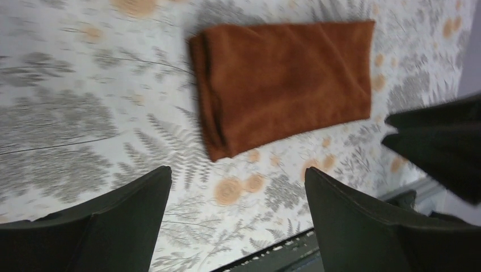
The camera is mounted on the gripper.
<question>Estimate how far the brown cloth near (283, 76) sits to the left or right of the gripper tips. Roughly is fine.</question>
<answer>Right: 6 centimetres.</answer>
<question>From the fingertips, how far forward (along the gripper axis) is the brown cloth? Roughly is fine.</question>
<answer>~18 centimetres.</answer>
